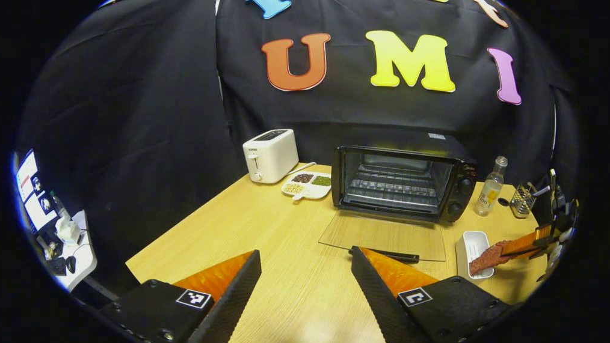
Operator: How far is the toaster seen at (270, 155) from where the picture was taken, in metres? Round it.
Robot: about 0.58m
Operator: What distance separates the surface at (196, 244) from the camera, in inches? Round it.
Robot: about 15in
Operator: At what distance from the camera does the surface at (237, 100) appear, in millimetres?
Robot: about 778mm
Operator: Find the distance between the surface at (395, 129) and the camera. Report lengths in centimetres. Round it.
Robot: about 65cm
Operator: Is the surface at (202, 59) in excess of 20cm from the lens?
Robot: yes
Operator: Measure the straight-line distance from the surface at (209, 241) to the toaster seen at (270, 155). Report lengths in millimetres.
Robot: about 337mm
